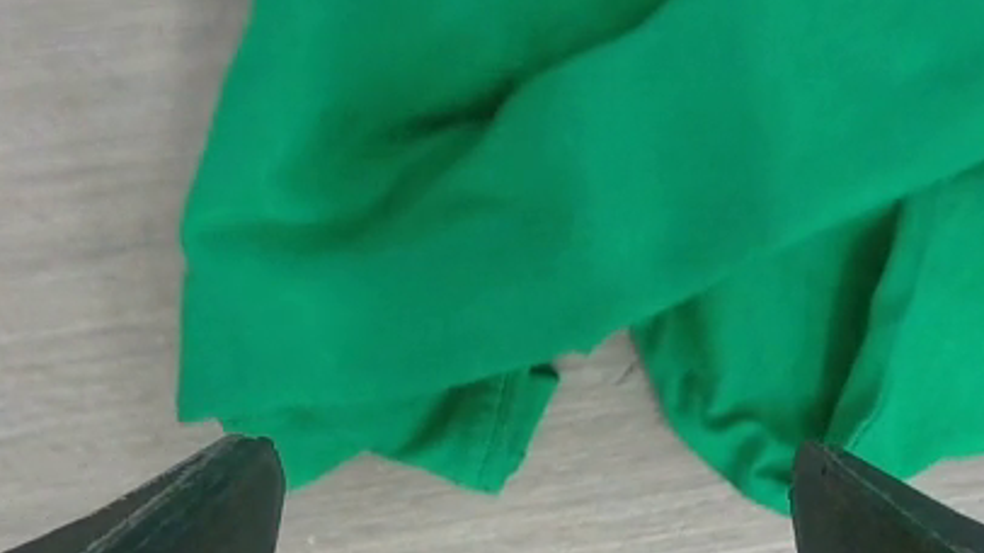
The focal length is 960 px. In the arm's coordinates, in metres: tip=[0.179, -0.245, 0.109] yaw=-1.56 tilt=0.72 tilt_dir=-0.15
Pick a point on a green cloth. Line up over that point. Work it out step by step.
Green cloth: at (883, 103)
Going straight down, the gripper lands at: (491, 372)
Error right in the image ~ 0.077 m
Error up in the image ~ 0.060 m
Image right, in the arm's axes = (cos(yaw), sin(yaw)) = (cos(-1.56), sin(-1.56)) = (0.011, -1.000)
Image up, in the arm's axes = (-sin(yaw), cos(yaw)) = (1.000, 0.011)
Move = error right * image right + error up * image up = 0.077 * (0.011, -1.000) + 0.060 * (1.000, 0.011) = (0.061, -0.076) m
Goal = tip + move = (0.179, -0.245) + (0.061, -0.076) = (0.240, -0.321) m
Length of the move = sqrt(0.061**2 + (-0.076)**2) = 0.097 m
Already lined up (within 0.02 m)? 0.097 >= 0.02, so no
